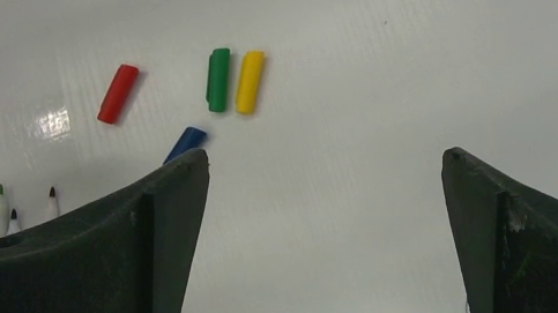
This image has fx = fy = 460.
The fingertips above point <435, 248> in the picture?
Yes.

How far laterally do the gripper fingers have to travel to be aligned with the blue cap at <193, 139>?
Maybe 8.5 cm left.

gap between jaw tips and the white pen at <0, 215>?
About 26.9 cm.

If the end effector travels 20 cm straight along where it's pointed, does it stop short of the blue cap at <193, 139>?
no

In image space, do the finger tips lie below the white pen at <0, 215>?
No.

